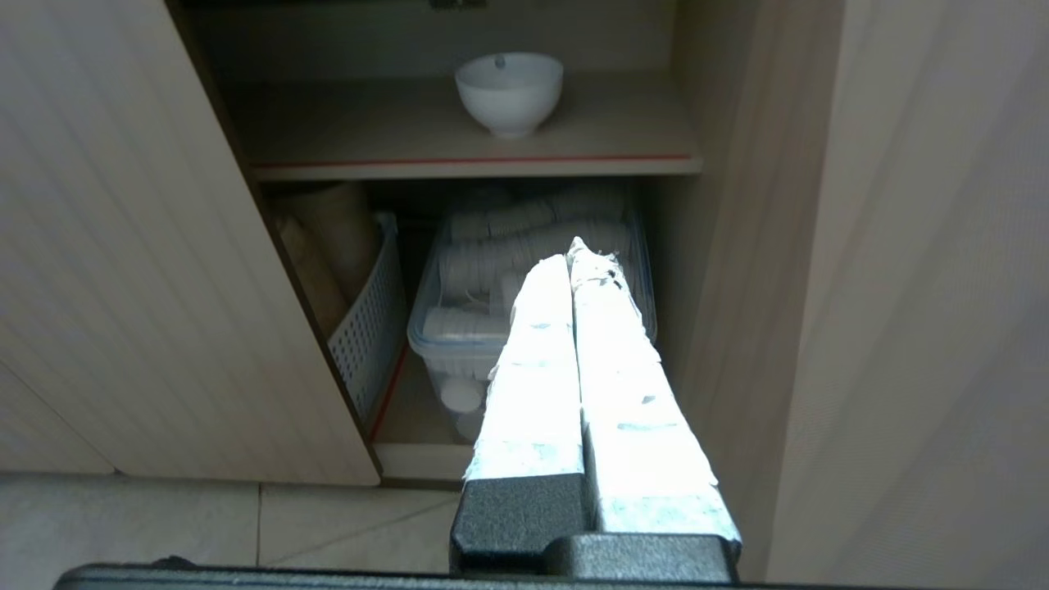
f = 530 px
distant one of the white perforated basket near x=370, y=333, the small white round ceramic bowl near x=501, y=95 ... The white perforated basket
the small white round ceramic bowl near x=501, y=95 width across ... 10.3cm
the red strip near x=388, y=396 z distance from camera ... 84.5cm
